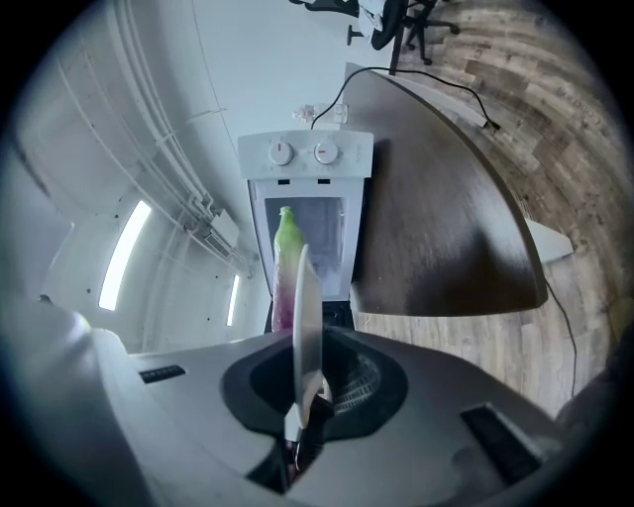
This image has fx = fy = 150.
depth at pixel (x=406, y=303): 177 mm
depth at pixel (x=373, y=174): 263 mm
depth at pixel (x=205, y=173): 2139 mm
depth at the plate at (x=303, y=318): 90 mm
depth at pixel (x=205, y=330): 2731 mm
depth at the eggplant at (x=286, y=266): 125 mm
